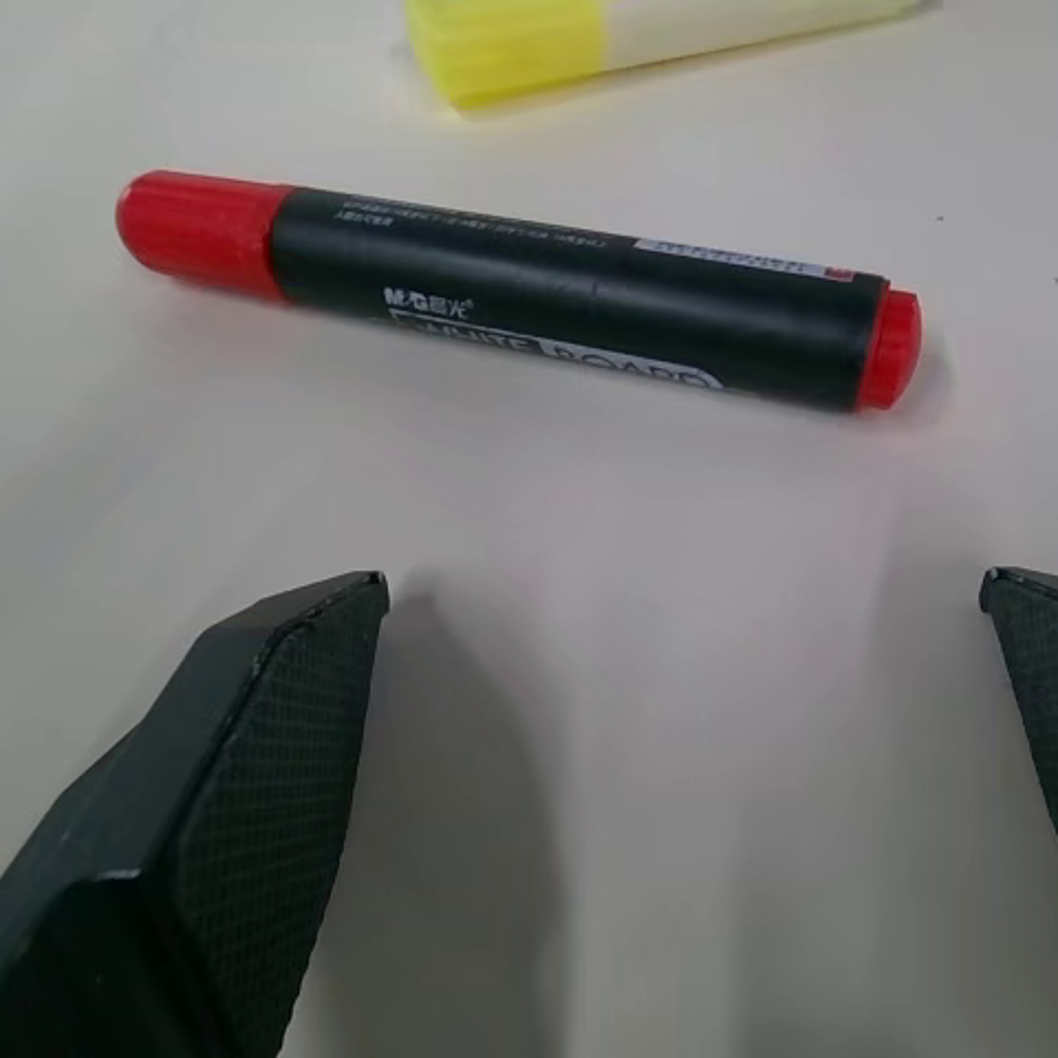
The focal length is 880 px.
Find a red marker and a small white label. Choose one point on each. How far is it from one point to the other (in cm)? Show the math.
Red marker: at (794, 331), depth ≈ 10.5 cm
Small white label: at (642, 243), depth ≈ 11.2 cm
Difference across the image ≈ 2.2 cm
Depth difference = 11.2 - 10.5 = 0.7 cm
Straight-line distance = sqrt(difference across the image^2 + depth difference^2) = sqrt(2.2^2 + 0.7^2) = 2.3 cm
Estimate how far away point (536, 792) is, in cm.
9.2
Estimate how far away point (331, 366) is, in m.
0.13
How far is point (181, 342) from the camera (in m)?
0.13
